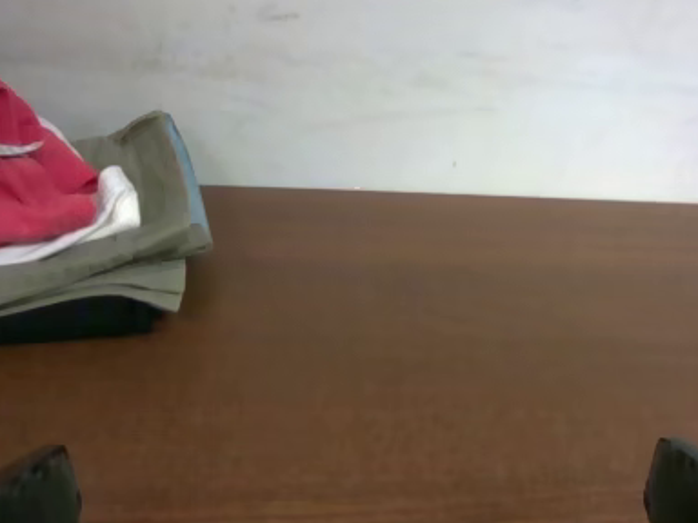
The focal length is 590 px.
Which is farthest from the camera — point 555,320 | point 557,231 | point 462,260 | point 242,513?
point 557,231

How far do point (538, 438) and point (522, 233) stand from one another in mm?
270

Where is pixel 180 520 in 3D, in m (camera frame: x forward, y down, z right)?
(0.281, 0.123, -0.080)

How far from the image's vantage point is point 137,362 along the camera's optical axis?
37.7 centimetres

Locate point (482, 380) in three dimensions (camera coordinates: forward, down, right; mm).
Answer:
(378, 77, 86)

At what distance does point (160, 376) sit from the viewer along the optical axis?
36.6 centimetres

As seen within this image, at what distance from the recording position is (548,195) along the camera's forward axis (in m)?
0.64

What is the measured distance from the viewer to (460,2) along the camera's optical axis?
54.6 cm

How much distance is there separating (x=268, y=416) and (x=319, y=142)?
34.1 cm

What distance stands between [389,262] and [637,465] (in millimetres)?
249

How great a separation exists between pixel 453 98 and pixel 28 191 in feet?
1.28

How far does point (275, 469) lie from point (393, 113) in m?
0.40

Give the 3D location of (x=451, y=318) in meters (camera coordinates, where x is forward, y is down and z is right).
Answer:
(0.435, 0.042, 0.076)

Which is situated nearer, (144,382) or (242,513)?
(242,513)

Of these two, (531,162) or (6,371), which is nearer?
(6,371)

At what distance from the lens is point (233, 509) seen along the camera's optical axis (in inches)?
11.30

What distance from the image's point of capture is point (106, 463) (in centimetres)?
30.6

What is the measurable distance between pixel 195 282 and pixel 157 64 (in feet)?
0.78

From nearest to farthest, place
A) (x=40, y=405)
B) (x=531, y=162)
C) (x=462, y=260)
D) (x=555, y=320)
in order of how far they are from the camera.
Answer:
(x=40, y=405)
(x=555, y=320)
(x=462, y=260)
(x=531, y=162)

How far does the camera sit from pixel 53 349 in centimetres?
38.4

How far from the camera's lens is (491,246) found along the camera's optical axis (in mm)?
536

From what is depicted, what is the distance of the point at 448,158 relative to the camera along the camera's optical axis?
2.036 ft

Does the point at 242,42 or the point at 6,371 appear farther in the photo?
the point at 242,42
